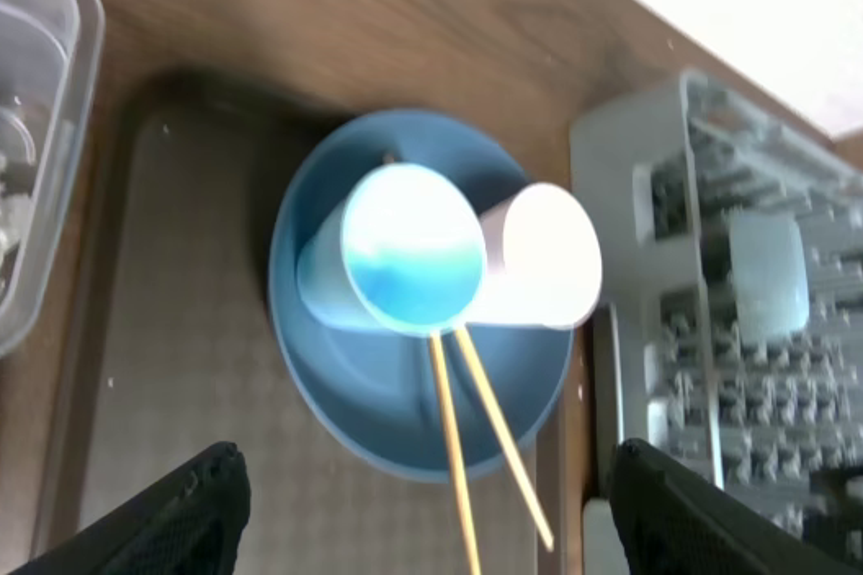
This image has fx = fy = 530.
(1) how far is the light blue plastic cup off the gripper centerline, left or right? Reply in plain English.
Solution: It's 1.6 cm left.
(2) After going 10 cm forward, am I still short of the light blue plastic cup? True or false?
Solution: true
(3) distance left right from fingers to the brown tray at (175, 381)? Reply in plain English.
Solution: It comes to 11.8 cm left.
(4) How far forward until the jaws are level with the brown tray? Reply in plain English.
Solution: 13.5 cm ahead.
